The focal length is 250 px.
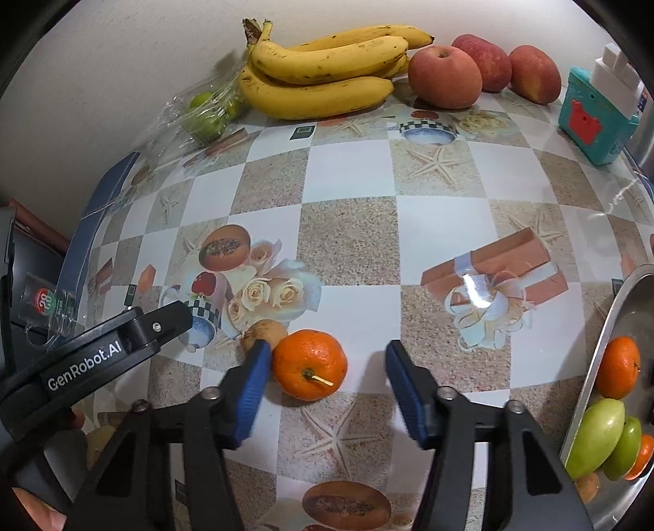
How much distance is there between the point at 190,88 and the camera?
0.914ft

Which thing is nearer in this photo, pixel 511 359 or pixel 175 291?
pixel 511 359

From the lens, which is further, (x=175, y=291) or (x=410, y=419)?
(x=175, y=291)

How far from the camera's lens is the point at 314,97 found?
191 mm

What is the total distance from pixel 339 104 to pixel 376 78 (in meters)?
0.047

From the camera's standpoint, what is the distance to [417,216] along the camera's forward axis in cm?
15.0

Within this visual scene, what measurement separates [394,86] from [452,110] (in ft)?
0.260

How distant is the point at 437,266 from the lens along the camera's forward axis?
0.137 meters

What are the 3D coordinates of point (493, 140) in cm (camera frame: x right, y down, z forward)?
(14.4, -12.1, 15.4)

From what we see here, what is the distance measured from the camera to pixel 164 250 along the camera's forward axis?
21.2cm

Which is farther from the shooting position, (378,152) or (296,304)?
(378,152)

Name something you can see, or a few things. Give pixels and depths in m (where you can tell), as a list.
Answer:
- steel bowl (613, 323)
- short stem (308, 374): 0.109 m
- small brownish round fruit (265, 334)

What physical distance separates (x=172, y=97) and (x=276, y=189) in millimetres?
352

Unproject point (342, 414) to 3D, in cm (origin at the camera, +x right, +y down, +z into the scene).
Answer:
(0.9, 7.5, 12.6)

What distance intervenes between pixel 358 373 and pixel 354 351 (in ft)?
0.043

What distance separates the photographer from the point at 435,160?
0.528ft

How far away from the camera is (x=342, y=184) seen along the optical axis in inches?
6.82

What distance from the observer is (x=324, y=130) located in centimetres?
20.3
